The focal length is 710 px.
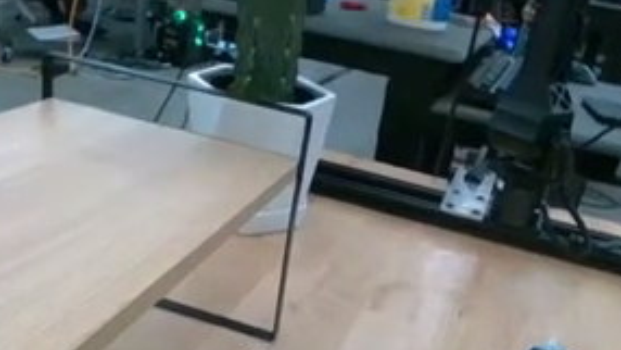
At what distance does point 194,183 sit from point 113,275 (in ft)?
0.399

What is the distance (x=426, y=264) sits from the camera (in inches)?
28.01

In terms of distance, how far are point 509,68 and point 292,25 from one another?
0.741m

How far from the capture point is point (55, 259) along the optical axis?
1.011ft

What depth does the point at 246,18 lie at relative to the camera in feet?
2.251

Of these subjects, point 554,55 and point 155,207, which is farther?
point 554,55

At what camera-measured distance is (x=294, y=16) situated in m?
0.686

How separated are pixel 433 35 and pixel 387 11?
0.131 m

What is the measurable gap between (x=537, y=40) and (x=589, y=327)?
0.967 ft

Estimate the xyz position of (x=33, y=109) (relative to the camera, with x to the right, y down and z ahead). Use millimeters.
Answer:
(-191, -44, 497)

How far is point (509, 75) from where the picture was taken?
1263mm

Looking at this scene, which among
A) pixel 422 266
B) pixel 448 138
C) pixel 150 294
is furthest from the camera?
pixel 448 138

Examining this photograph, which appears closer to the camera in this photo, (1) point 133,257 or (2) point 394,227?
(1) point 133,257

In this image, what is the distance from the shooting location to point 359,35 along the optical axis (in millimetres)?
1175

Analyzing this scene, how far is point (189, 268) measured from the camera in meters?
0.336

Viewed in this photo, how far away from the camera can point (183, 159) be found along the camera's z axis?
0.452m

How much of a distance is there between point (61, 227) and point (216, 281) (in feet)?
0.933

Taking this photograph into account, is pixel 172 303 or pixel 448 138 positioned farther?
pixel 448 138

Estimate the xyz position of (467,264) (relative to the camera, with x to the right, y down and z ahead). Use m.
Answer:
(0.165, 0.093, 0.726)

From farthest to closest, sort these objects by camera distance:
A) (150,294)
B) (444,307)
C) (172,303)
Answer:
(444,307), (172,303), (150,294)

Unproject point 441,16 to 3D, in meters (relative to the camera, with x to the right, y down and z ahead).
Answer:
(0.237, -0.282, 1.296)

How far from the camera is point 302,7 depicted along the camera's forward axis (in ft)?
2.272

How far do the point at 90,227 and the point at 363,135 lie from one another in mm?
912
